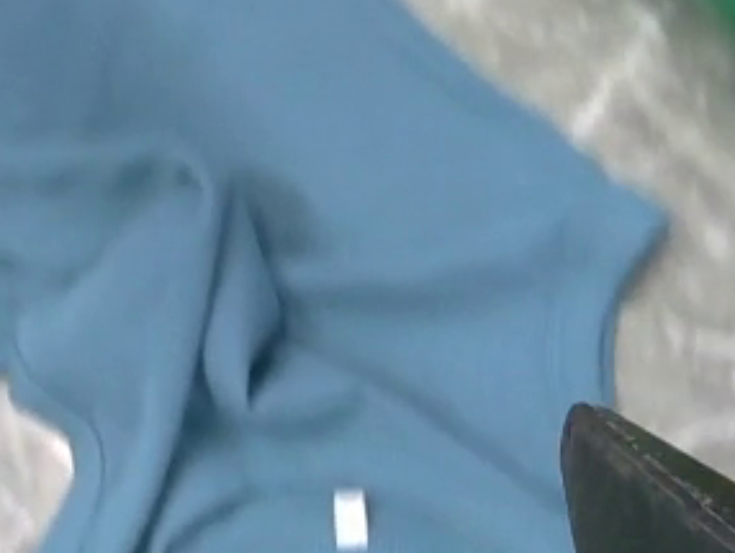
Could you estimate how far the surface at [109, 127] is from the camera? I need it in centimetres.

40.0 centimetres.

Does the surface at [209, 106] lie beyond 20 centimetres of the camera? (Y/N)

Y.

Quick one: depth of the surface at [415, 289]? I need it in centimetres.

36.5 centimetres.

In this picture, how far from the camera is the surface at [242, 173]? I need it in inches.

15.4 inches.

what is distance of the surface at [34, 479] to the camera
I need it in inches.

15.1 inches.

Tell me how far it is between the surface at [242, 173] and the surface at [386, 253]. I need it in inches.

2.5 inches.

